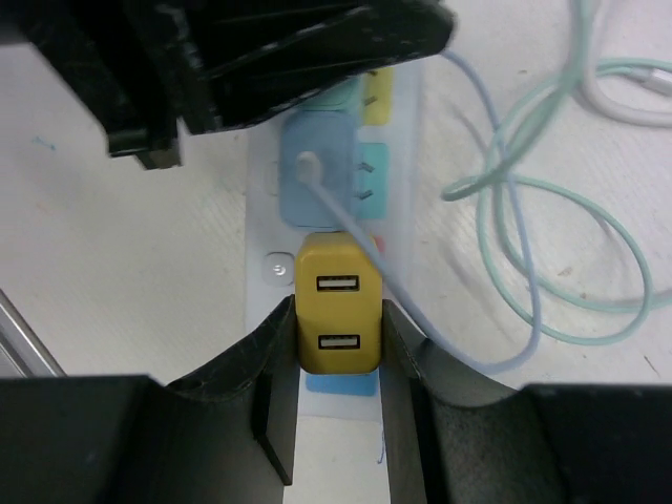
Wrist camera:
is the yellow charger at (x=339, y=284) less than 2.5in across
Answer: yes
Looking from the light blue plug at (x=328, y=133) in the image, is the yellow charger up or down?
Answer: down
